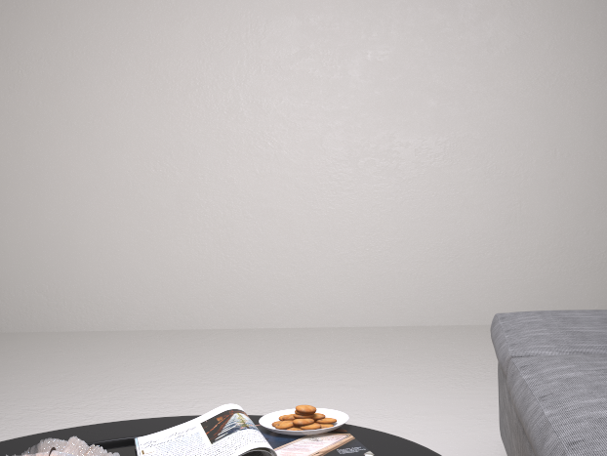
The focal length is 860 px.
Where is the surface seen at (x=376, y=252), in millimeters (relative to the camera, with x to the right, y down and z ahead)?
(506, 169, 6007)

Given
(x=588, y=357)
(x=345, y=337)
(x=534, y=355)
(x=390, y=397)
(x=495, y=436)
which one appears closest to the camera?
(x=588, y=357)

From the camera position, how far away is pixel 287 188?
6.07 metres

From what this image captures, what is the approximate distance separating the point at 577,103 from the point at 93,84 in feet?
11.2

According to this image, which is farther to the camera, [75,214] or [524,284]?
[75,214]

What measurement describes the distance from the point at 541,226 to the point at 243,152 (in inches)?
83.6

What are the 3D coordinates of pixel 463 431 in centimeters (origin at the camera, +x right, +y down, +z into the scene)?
(60, 76, 325)

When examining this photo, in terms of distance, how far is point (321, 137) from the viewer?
603cm

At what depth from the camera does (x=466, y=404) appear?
3664mm

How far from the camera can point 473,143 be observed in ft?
19.3

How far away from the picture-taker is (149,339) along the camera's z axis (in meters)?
5.81

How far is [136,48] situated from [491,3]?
2.52m

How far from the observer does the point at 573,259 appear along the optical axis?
5.84m

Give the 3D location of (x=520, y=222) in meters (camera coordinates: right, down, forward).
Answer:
(1.49, -0.04, 5.87)

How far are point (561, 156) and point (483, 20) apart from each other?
1072 millimetres

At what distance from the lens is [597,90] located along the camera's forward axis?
5779 millimetres

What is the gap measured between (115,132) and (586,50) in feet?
10.9

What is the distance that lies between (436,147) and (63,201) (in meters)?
2.69

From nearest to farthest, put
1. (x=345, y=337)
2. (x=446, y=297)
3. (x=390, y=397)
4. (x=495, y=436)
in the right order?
1. (x=495, y=436)
2. (x=390, y=397)
3. (x=345, y=337)
4. (x=446, y=297)

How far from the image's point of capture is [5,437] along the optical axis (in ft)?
11.2

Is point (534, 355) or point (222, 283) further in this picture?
point (222, 283)

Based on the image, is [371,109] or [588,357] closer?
[588,357]

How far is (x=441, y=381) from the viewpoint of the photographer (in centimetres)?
415
